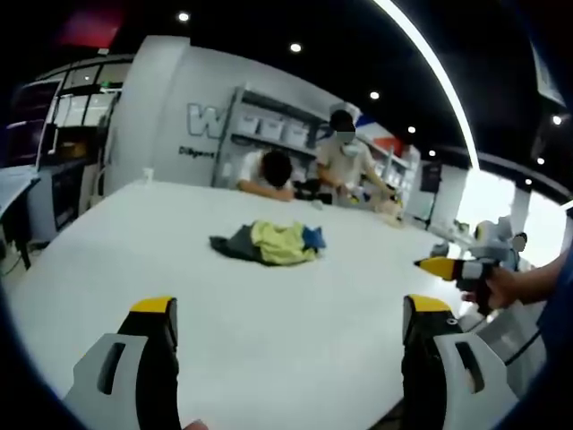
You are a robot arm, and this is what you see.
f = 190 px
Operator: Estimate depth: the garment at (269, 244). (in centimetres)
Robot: About 46.1 centimetres.
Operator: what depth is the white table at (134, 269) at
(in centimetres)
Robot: It's about 24.4 centimetres away.
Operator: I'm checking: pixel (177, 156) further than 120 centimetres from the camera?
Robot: yep
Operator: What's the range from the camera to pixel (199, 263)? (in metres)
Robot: 0.339 metres or so.
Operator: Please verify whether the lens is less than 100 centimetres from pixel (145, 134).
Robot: nope
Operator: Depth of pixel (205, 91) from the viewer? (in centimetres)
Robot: The depth is 219.3 centimetres.
